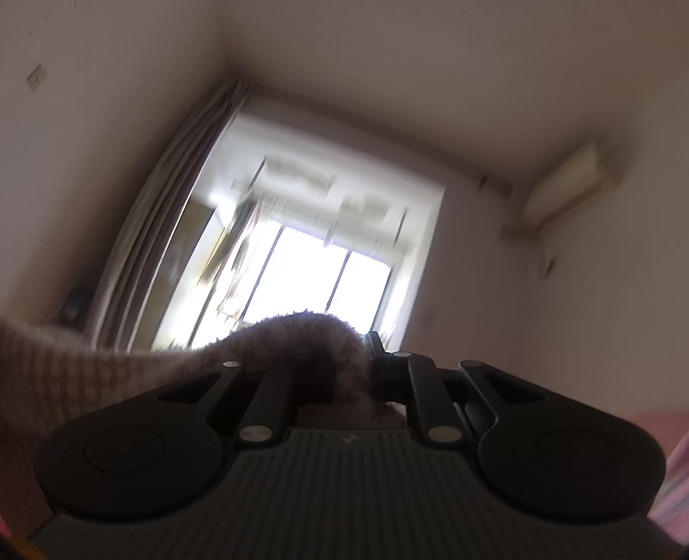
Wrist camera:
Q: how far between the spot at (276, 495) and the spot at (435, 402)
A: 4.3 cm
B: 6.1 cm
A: A
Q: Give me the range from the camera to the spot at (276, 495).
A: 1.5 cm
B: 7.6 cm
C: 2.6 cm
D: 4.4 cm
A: D
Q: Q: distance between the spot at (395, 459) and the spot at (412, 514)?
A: 1.4 cm.
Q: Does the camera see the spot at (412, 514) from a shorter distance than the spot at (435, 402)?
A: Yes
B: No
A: A
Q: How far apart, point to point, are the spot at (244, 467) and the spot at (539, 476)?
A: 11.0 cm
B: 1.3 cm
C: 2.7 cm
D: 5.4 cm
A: D
